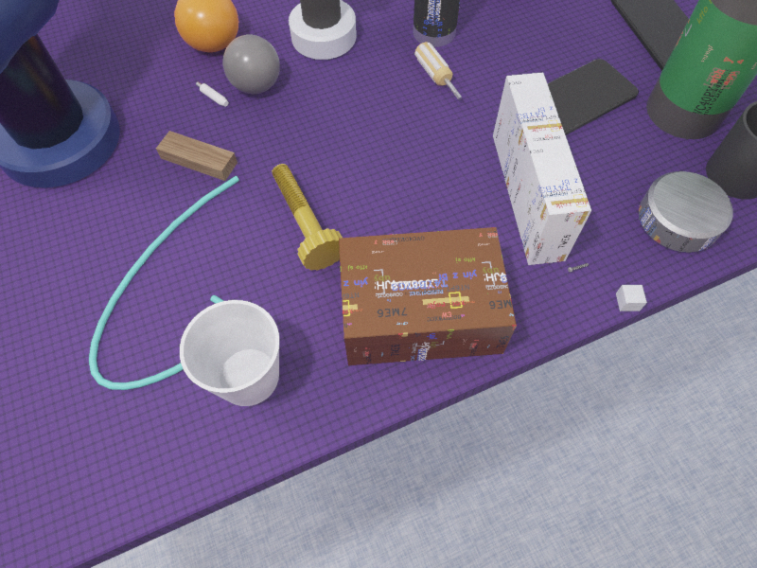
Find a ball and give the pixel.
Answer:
(251, 63)

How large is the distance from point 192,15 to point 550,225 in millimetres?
493

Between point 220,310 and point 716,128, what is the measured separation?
0.59 meters

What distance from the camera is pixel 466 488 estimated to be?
139.0 cm

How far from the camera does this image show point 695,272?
2.022 ft

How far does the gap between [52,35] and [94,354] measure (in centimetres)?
48.2

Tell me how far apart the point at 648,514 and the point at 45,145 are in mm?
1380

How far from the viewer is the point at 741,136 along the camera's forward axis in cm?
61.1

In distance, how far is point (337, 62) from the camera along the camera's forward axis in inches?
30.17

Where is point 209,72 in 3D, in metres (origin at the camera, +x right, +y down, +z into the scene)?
(-0.214, -0.268, 0.760)

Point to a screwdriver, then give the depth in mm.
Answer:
[435, 66], 728 mm

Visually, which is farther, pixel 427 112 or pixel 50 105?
pixel 427 112

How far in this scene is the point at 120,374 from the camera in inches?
22.42

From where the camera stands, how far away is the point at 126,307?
0.60m

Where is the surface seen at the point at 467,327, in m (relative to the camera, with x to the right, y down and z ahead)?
(0.077, 0.037, 0.516)

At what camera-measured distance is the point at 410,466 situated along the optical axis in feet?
4.64

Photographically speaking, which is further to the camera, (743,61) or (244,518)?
(244,518)

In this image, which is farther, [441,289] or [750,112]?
[750,112]

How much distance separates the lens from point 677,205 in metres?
0.61
